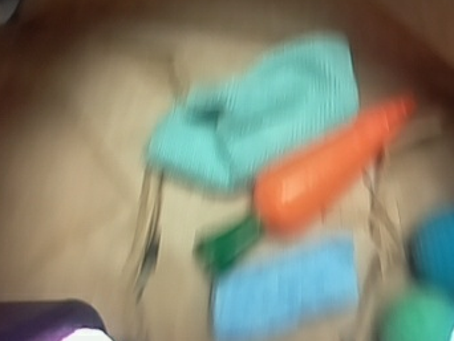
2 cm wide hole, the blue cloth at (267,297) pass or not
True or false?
false
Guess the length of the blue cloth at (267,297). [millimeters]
close to 64 mm
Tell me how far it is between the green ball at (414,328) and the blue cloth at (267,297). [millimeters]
That's roughly 60 mm.
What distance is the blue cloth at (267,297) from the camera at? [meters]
It's roughly 0.182 m from the lens.
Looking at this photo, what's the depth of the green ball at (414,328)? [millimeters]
It's roughly 170 mm from the lens.
